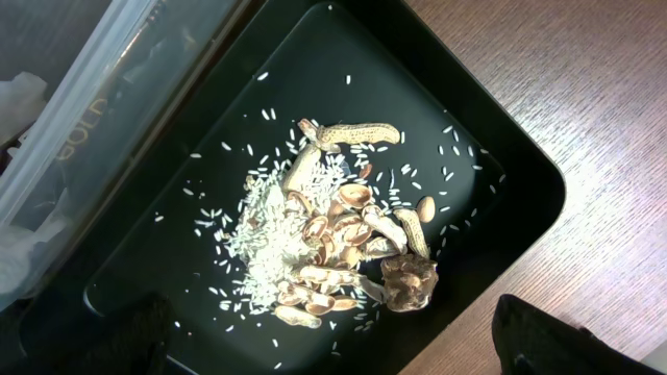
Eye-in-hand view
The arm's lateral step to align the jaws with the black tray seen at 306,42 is 1.5cm left.
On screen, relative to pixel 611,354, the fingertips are higher.
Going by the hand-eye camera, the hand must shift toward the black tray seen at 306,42 up.
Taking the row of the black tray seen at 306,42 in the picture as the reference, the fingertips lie below it.
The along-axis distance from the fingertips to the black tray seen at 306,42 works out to 14.0cm.
